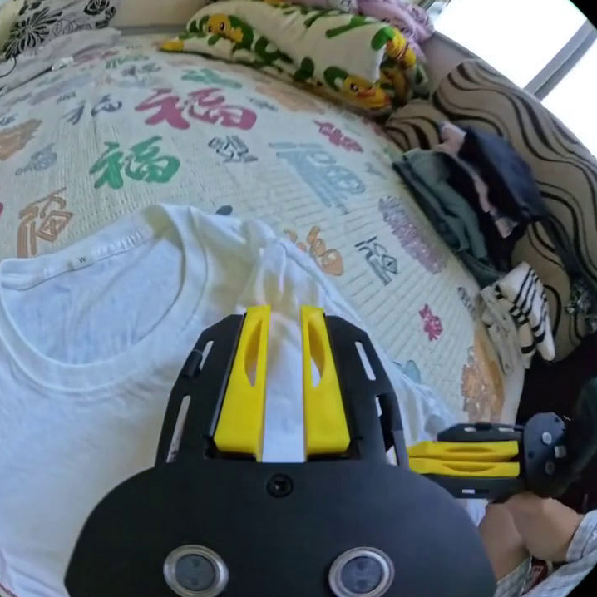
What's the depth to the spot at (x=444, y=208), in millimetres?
412 mm

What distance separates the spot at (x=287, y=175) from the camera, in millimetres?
277 mm

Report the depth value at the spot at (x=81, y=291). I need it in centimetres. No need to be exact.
13 cm

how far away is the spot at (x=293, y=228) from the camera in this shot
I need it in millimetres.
236 mm

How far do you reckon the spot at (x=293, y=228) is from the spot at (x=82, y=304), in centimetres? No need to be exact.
20 cm

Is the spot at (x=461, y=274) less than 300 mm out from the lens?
no

